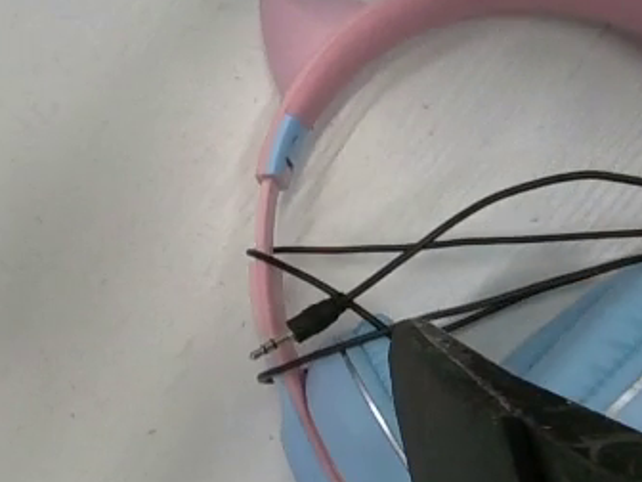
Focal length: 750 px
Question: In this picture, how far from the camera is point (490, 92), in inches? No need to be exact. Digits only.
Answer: 12

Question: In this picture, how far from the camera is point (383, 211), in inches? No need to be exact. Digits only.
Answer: 12

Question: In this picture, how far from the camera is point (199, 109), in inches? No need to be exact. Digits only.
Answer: 12

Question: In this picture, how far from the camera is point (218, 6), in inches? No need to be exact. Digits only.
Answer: 12

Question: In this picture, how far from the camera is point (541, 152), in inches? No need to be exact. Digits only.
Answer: 12

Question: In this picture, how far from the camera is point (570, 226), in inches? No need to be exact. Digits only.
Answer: 12

